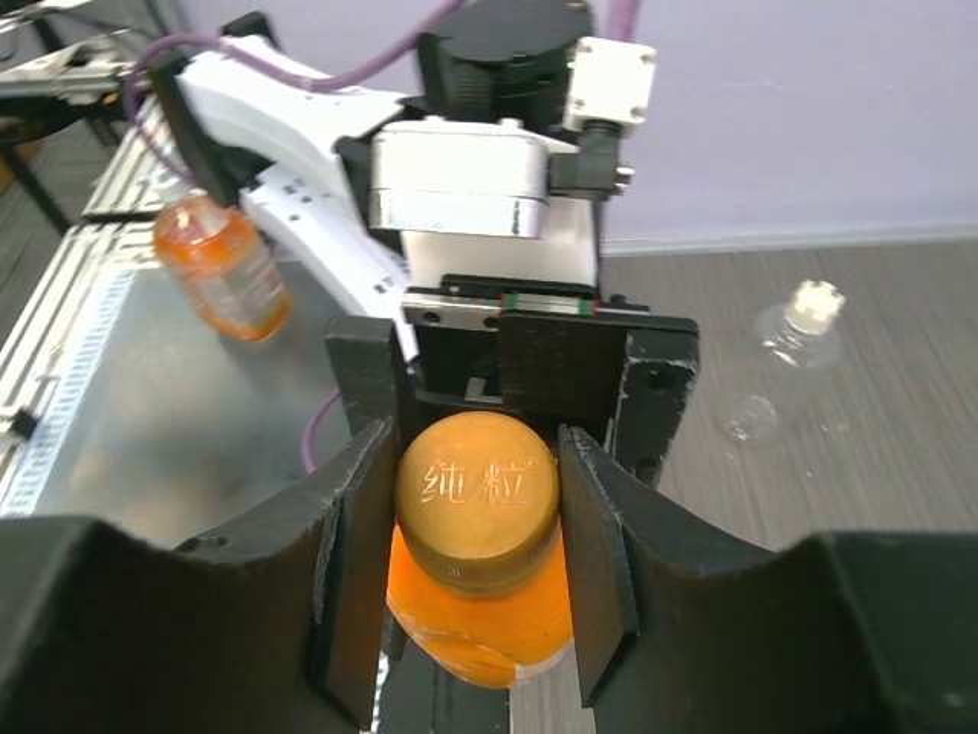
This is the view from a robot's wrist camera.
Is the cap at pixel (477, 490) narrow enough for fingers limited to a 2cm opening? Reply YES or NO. NO.
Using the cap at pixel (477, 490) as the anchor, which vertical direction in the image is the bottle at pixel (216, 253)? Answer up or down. Up.
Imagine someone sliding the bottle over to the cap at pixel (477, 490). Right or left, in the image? Right.
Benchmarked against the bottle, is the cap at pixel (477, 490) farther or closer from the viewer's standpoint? Closer.
